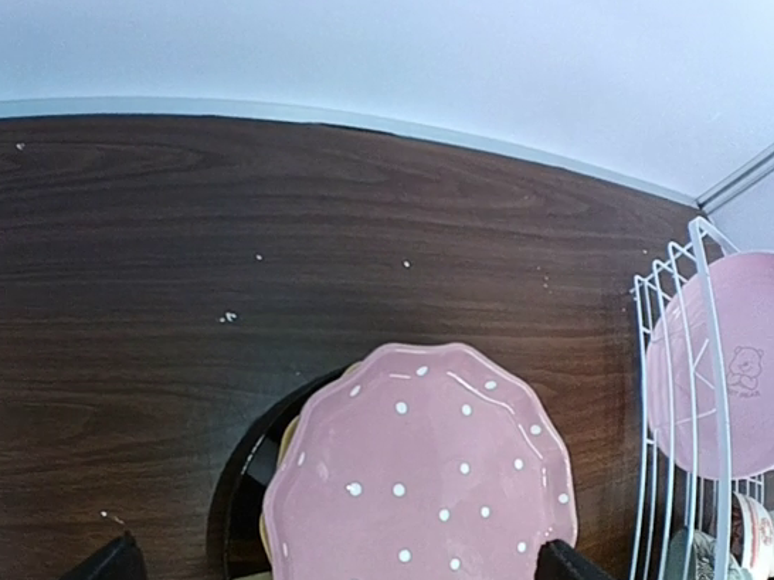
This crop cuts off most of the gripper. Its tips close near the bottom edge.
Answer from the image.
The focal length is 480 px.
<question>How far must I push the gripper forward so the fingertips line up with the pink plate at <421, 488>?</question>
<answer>12.1 cm</answer>
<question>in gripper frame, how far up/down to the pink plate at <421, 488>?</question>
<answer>Down by 9.1 cm</answer>
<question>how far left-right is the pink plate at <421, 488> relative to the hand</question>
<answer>Right by 4.4 cm</answer>
